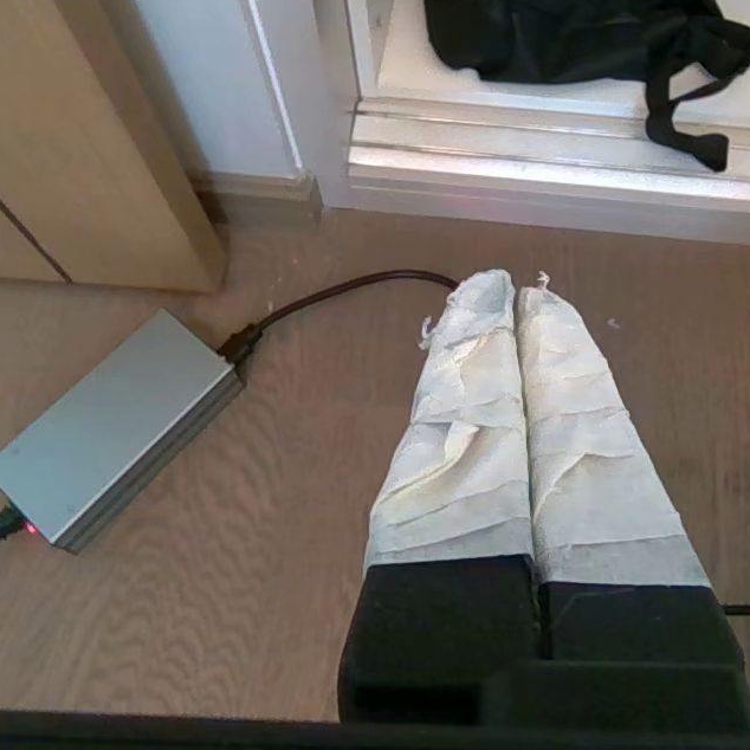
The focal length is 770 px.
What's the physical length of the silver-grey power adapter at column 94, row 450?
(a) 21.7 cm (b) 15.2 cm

a

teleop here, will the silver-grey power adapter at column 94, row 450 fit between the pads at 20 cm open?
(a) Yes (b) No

a

